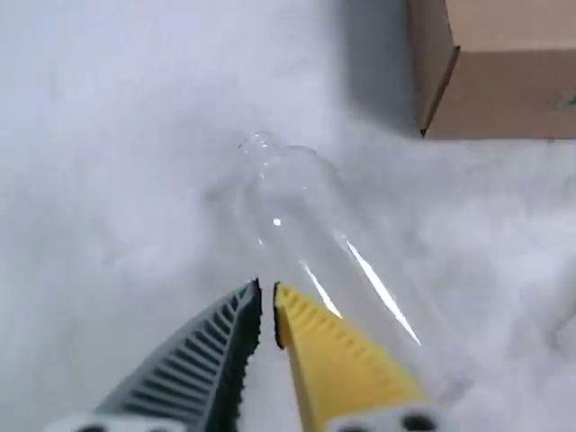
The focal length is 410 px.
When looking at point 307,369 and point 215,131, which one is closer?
point 307,369

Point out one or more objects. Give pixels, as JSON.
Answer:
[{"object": "capless clear bottle", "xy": [306, 207]}]

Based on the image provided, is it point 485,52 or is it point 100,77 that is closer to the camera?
point 485,52

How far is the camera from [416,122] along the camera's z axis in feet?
0.601

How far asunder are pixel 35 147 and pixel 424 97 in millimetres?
177

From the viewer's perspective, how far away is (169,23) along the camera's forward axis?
20.8cm

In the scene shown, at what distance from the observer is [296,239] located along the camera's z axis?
0.167m

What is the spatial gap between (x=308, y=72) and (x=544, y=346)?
0.151 meters

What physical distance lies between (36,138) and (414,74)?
179 mm

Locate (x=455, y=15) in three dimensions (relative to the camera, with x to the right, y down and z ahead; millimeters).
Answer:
(57, -69, 139)

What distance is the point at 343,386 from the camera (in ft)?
0.283

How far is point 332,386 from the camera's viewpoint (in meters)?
0.086

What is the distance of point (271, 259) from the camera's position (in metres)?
0.166

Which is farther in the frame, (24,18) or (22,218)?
(24,18)

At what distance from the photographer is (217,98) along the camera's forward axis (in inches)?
7.56

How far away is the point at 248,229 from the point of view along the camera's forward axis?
0.560ft

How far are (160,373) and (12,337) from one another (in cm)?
11.1

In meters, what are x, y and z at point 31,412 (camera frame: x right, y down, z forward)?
(-0.096, 0.073, 0.151)
